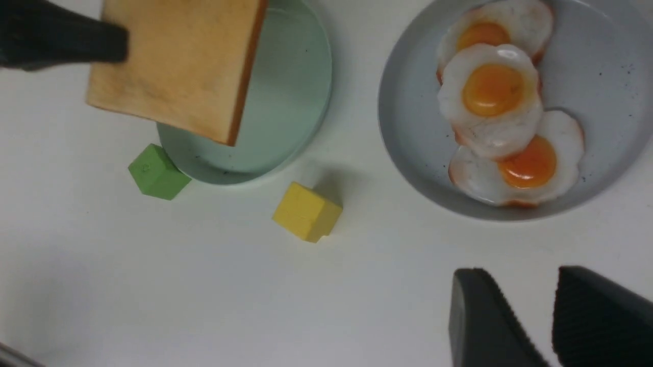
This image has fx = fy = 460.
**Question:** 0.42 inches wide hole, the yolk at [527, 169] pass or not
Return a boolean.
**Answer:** false

